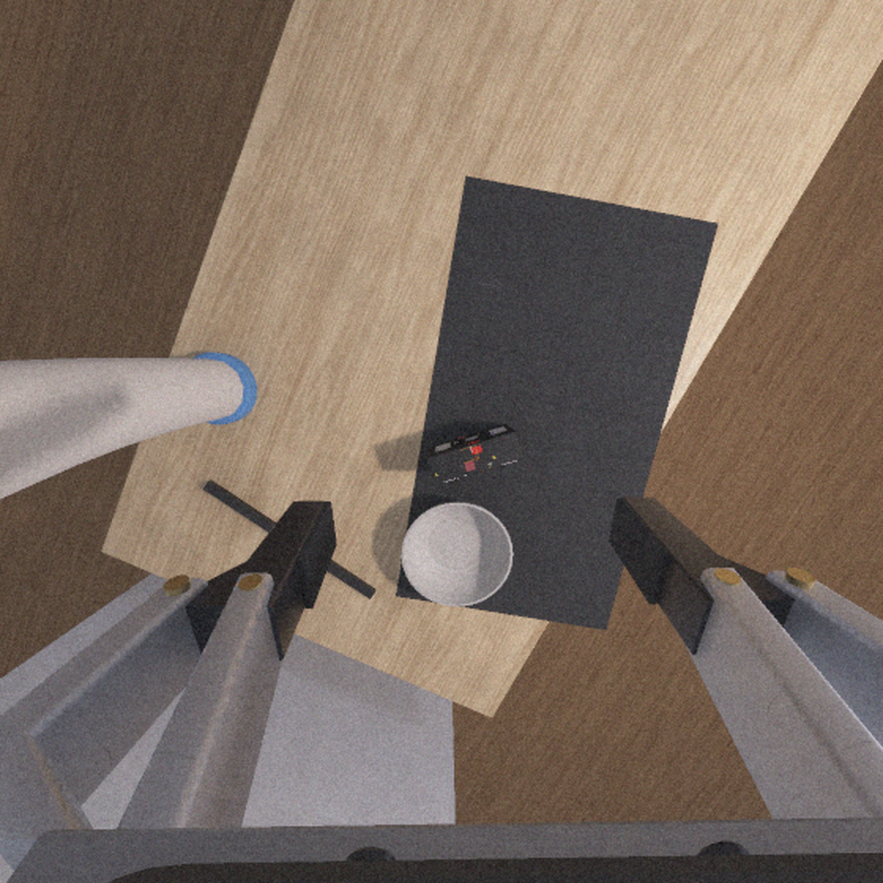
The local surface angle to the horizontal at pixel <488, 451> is 0°.
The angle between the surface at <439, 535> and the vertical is 88°.
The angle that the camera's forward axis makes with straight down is 10°.
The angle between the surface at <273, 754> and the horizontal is 90°.
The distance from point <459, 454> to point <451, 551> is 16.3 centimeters.
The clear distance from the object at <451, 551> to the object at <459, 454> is 3.4 centimeters.
